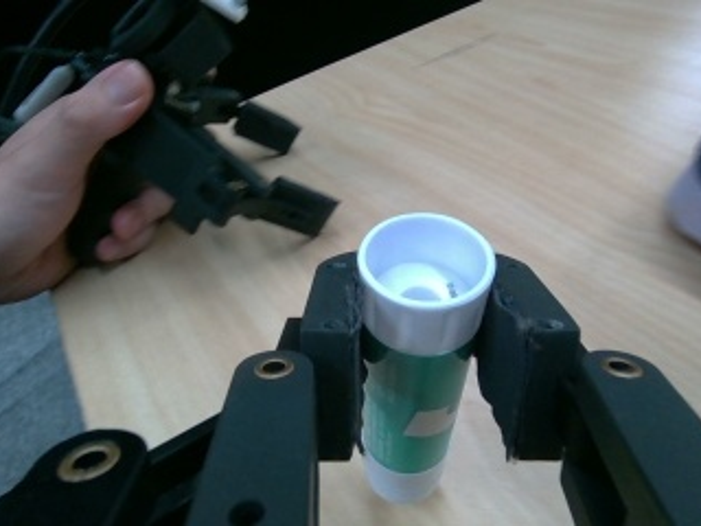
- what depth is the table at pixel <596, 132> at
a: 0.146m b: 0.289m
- b
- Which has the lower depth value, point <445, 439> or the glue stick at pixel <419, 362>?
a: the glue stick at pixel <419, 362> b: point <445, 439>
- a
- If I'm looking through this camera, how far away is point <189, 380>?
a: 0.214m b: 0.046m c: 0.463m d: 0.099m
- a
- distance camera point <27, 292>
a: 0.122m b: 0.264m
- b
